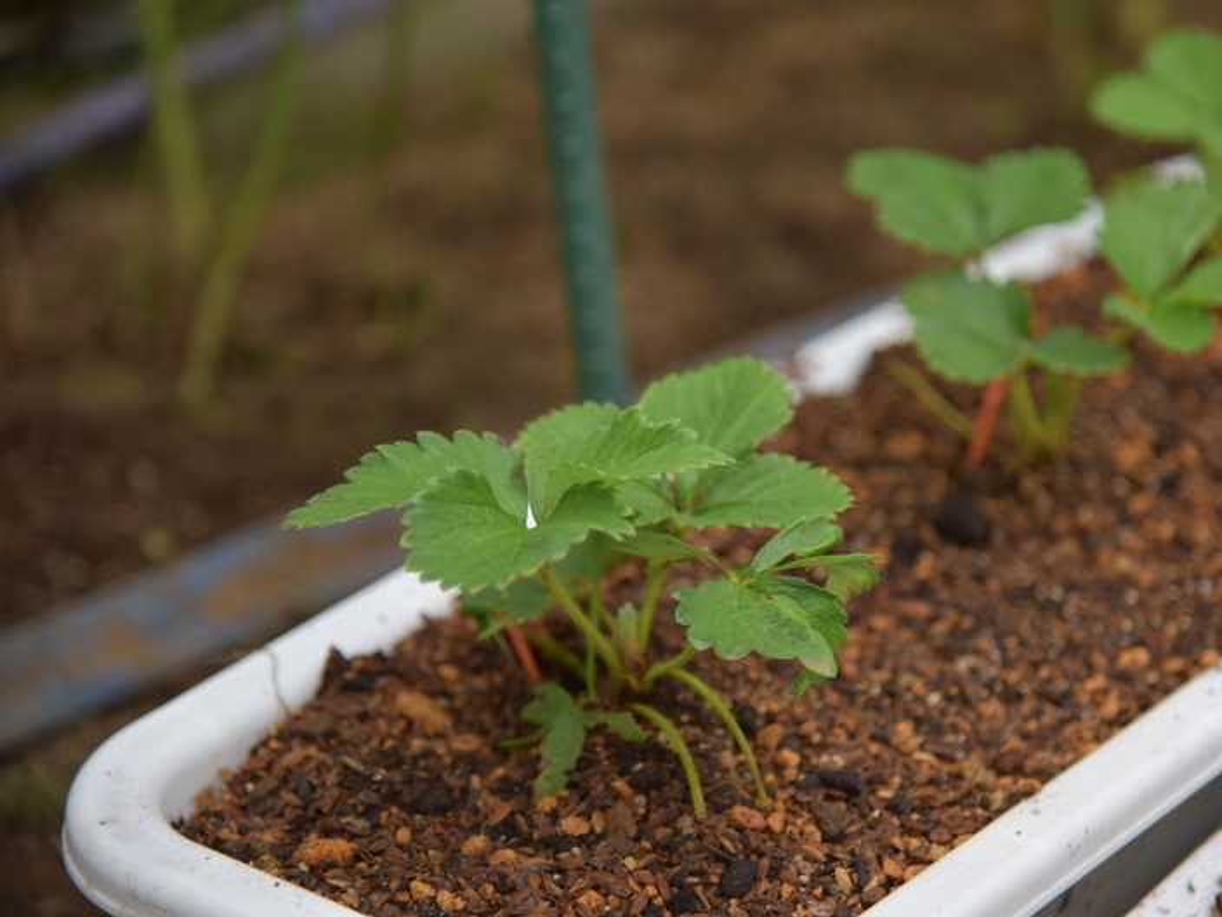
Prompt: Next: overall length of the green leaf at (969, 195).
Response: 9.1 cm.

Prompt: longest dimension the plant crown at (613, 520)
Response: 17.9 cm.

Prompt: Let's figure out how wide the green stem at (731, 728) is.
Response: 0.3 cm.

